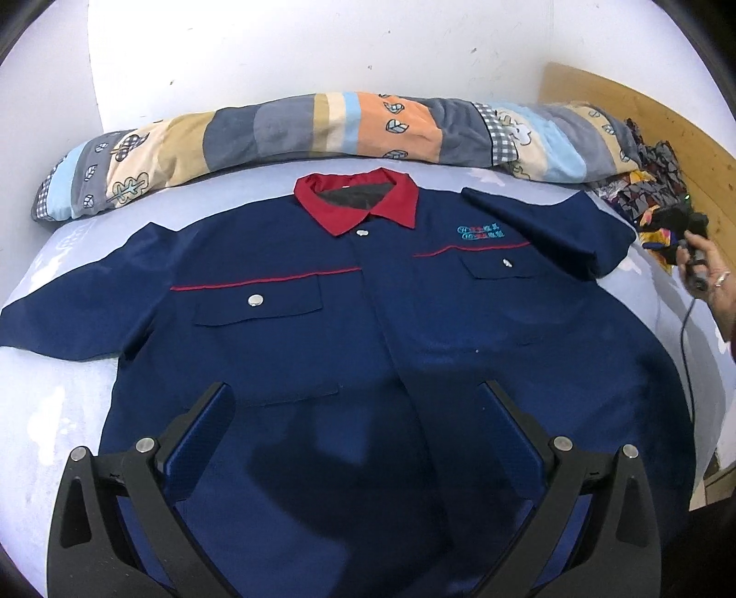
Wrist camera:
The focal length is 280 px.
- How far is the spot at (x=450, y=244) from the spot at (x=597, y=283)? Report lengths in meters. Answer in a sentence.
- The estimated distance from the spot at (x=597, y=283) to the spot at (x=450, y=244) is 0.19 m.
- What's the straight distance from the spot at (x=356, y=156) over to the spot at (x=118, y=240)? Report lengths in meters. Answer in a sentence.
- A string stretched from the spot at (x=356, y=156) to the spot at (x=118, y=240) would measure 0.48 m.
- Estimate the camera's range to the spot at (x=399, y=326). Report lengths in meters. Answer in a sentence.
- The photo places the spot at (x=399, y=326) at a depth of 0.22 m.
